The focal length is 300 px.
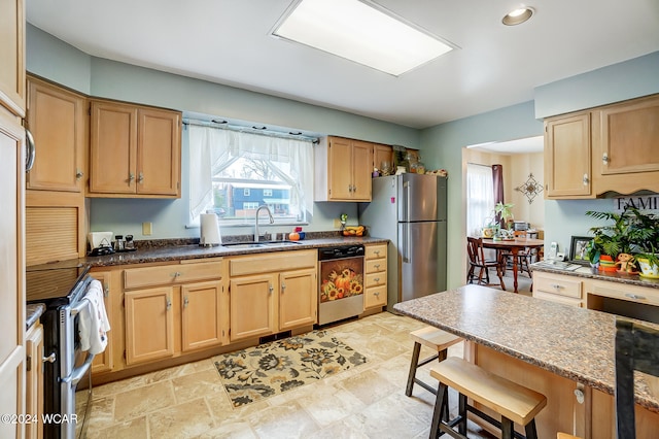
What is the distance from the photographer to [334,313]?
3322 millimetres

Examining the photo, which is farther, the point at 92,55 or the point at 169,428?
the point at 92,55

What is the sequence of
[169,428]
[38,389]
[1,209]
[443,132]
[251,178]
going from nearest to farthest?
[1,209]
[38,389]
[169,428]
[251,178]
[443,132]

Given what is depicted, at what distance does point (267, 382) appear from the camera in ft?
7.35

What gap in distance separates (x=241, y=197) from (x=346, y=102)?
1601mm

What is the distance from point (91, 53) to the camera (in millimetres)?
2295

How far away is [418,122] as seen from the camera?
163 inches

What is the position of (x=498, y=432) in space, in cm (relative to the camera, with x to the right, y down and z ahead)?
(94, 119, 167)

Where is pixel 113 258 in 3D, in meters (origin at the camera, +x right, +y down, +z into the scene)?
(-1.62, 0.29, 2.25)

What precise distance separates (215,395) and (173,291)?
2.82 ft

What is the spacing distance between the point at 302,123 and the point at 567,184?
8.71 ft

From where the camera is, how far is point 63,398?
4.37ft

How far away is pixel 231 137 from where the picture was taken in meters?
3.21

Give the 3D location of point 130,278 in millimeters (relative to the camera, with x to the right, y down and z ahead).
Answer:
(-1487, 442, 2236)

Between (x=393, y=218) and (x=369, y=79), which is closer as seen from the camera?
(x=369, y=79)

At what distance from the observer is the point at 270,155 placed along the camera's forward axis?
3516 millimetres

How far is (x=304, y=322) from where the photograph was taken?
310cm

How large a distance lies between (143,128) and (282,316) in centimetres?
211

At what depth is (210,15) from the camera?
1.87 meters

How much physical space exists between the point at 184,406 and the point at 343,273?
6.27 ft

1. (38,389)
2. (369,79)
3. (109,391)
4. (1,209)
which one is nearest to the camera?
(1,209)

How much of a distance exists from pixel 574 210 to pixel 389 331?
2.14 metres

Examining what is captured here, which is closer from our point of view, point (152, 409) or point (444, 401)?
point (444, 401)
